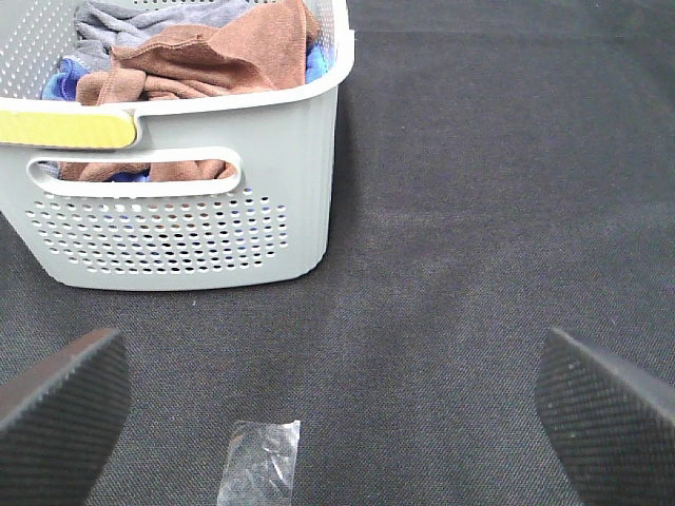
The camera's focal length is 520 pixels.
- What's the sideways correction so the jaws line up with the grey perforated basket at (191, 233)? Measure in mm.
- 95mm left
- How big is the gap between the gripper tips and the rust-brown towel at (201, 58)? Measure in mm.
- 378mm
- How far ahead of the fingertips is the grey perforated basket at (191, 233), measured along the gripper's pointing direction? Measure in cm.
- 23.3cm
